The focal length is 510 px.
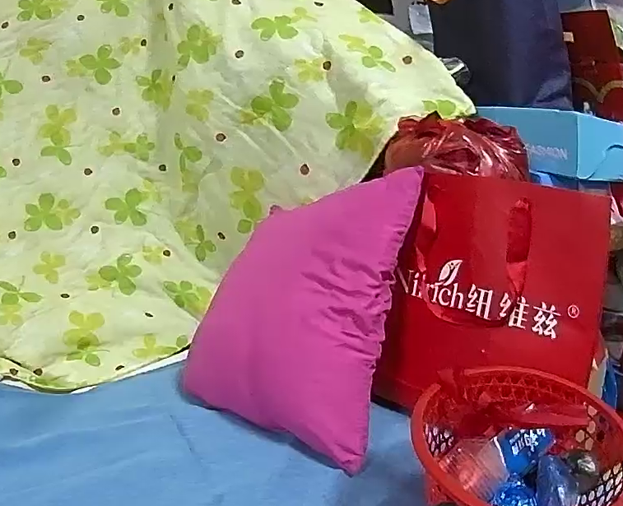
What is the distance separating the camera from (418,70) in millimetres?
914

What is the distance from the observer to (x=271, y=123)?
0.970 meters

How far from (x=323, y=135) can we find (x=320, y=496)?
0.640 meters

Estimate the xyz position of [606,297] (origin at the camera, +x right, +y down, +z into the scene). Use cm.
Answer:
(89.1, 7.9, 132.7)

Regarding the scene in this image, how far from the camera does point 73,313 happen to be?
100.9 cm

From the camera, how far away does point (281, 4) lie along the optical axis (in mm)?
1007

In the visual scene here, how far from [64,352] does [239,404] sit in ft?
1.624

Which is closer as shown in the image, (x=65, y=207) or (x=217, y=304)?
(x=217, y=304)

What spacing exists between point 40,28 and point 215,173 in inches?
23.78

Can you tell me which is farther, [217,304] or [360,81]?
[360,81]

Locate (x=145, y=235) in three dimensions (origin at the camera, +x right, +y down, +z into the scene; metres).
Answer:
(-0.393, -0.048, 1.166)

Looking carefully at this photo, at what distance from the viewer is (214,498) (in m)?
0.543

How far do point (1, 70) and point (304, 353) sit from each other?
1011mm

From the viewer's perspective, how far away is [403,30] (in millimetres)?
1460

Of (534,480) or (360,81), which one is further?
(360,81)

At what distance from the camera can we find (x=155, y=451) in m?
0.646

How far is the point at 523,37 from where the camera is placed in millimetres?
838

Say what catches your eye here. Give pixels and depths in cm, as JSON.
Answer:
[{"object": "basket", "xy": [529, 464], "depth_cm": 46.9}]
